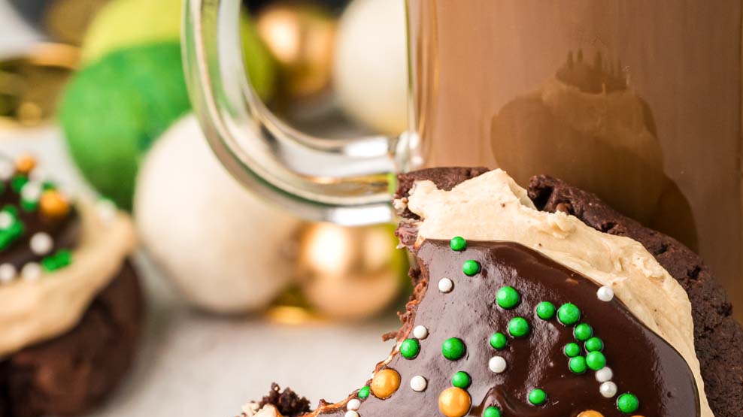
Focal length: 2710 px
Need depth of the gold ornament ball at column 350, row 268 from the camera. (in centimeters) 49.0
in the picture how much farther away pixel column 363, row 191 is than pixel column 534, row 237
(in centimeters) 7.9
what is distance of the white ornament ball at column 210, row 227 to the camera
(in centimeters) 48.7
